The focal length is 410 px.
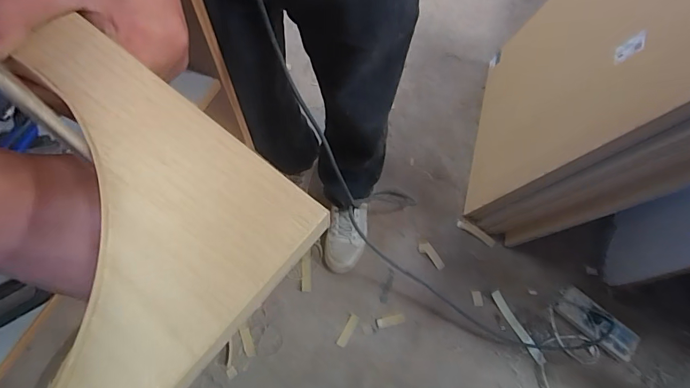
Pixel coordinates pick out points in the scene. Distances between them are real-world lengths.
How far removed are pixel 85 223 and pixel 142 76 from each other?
7.3 cm

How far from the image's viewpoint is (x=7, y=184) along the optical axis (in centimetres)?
17.8

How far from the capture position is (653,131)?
711mm

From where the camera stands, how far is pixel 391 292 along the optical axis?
1049 millimetres

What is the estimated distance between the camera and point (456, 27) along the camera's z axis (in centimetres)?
146.6

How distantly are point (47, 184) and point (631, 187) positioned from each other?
1000 millimetres

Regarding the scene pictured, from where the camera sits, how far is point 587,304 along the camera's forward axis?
100.4 centimetres

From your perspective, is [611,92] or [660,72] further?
[611,92]

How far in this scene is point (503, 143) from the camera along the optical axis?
3.637 feet

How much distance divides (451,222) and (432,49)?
0.652 m

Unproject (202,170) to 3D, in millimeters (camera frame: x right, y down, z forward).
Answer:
(-55, -9, 158)

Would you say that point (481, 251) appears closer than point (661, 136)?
No

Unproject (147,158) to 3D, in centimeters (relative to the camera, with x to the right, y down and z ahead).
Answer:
(-7.7, -1.4, 15.8)

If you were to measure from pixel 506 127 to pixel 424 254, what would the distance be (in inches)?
16.34

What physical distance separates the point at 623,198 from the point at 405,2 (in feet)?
2.324

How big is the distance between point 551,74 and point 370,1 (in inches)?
28.42

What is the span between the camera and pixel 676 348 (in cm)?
97.0

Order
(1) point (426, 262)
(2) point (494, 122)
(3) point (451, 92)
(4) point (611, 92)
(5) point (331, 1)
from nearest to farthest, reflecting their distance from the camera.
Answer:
1. (5) point (331, 1)
2. (4) point (611, 92)
3. (1) point (426, 262)
4. (2) point (494, 122)
5. (3) point (451, 92)

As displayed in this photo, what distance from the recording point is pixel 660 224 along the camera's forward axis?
38.41 inches

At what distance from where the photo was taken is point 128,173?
0.155 m

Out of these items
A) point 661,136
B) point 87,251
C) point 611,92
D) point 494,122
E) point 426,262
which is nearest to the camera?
point 87,251

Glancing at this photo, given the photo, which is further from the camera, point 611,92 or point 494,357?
point 494,357

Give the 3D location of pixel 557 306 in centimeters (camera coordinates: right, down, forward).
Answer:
(53.0, 28.1, 101.6)
